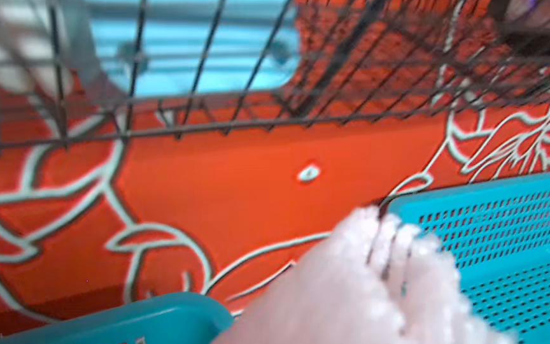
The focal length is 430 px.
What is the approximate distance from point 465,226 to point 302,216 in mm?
192

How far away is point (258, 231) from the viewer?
0.373m

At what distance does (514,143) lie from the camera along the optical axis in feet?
1.617

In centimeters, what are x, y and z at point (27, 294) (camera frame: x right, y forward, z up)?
(-17.0, 29.7, -8.0)

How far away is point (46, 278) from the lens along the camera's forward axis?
0.298 m

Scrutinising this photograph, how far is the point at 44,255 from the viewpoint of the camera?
0.951 ft

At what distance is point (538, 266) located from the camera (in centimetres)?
51.8

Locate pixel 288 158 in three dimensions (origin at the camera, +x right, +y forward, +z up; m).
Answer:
(0.012, 0.346, 0.008)

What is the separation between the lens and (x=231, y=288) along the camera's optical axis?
0.393 meters

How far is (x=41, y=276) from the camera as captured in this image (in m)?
0.295

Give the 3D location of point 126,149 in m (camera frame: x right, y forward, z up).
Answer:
(-0.092, 0.279, 0.012)

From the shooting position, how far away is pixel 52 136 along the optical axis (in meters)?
0.255

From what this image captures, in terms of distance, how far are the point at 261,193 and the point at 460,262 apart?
26.5 centimetres

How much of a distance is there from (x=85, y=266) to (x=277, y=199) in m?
0.154

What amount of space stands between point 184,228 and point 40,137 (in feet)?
0.387

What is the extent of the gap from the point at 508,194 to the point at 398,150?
0.515 feet

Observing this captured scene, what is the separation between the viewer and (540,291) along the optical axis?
0.481 metres

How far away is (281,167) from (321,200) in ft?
0.206
